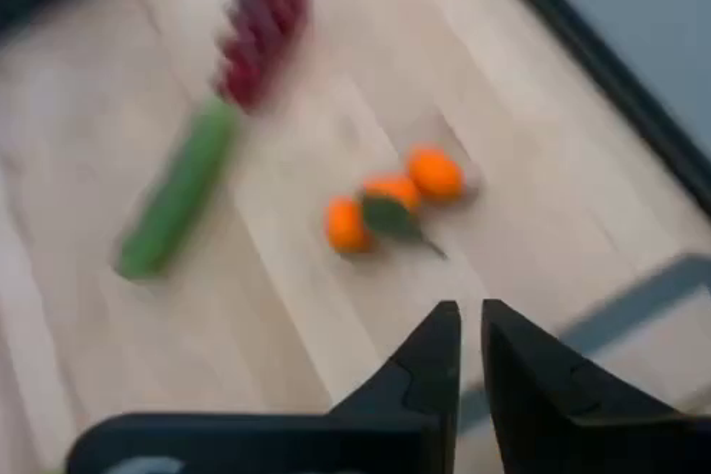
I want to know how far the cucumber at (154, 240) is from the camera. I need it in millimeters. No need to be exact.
364 millimeters.
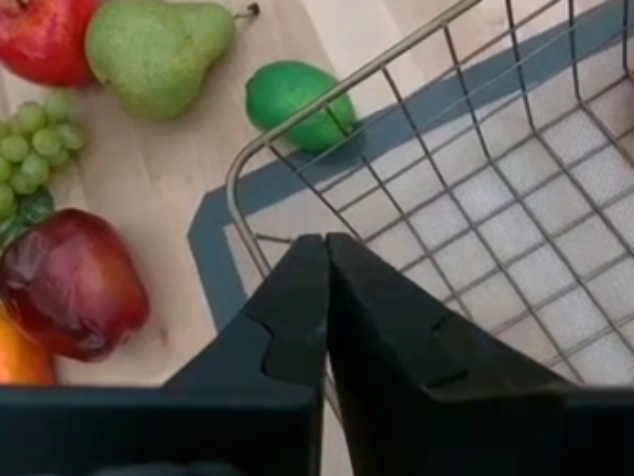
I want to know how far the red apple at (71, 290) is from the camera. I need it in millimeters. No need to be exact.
337 millimeters.
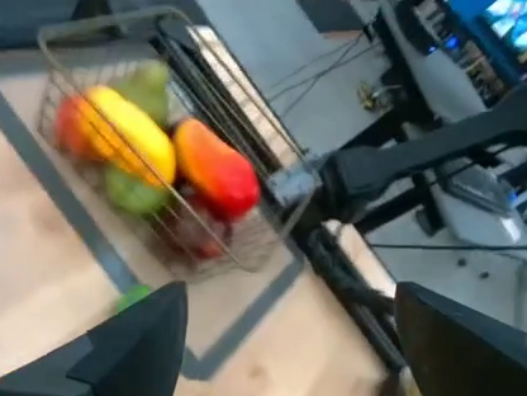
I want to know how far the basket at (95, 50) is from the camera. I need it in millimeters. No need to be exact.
547 millimeters.
